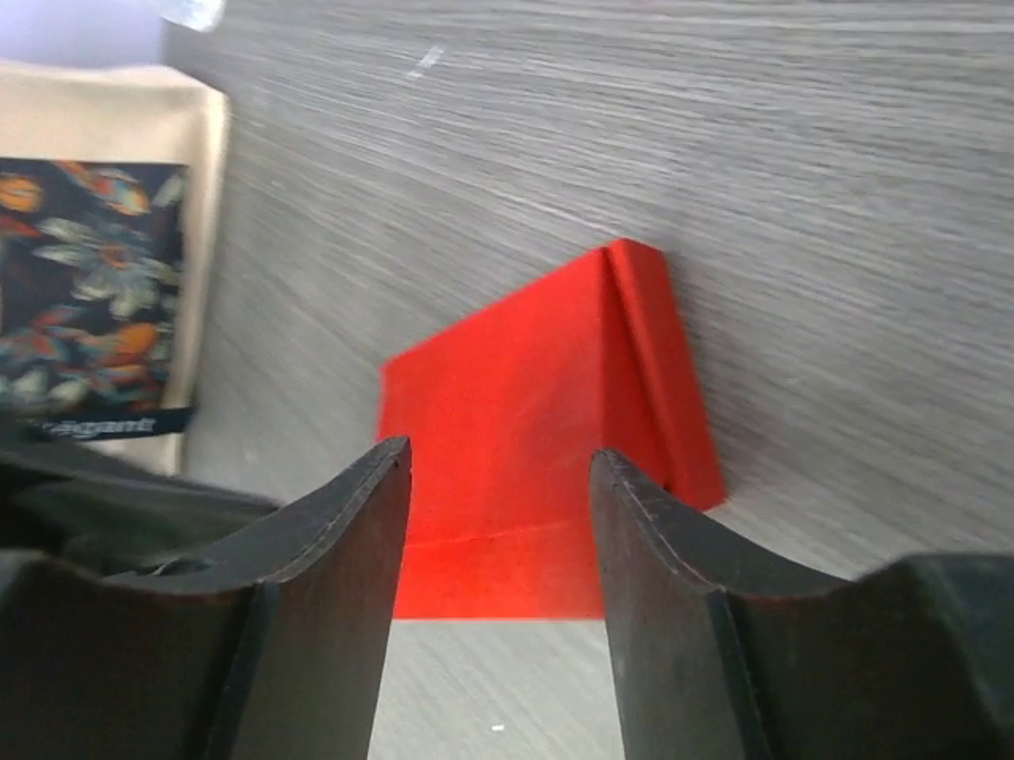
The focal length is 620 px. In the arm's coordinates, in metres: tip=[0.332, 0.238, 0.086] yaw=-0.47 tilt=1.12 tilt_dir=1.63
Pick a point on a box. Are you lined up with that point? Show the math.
Box: at (531, 428)
Going straight down, the gripper lands at: (565, 447)
Error right in the picture ~ -0.015 m
Error up in the picture ~ 0.005 m
Picture right, in the arm's axes = (cos(yaw), sin(yaw)) = (cos(-0.47), sin(-0.47)) = (0.892, -0.453)
Picture up, in the arm's axes = (-sin(yaw), cos(yaw)) = (0.453, 0.892)
Move = error right * picture right + error up * picture up = -0.015 * (0.892, -0.453) + 0.005 * (0.453, 0.892) = (-0.011, 0.011) m
Target = tip + move = (0.332, 0.238) + (-0.011, 0.011) = (0.321, 0.249) m
Distance to move = sqrt((-0.011)**2 + 0.011**2) = 0.016 m
Lined up (within 0.02 m)? 0.016 < 0.02, so yes
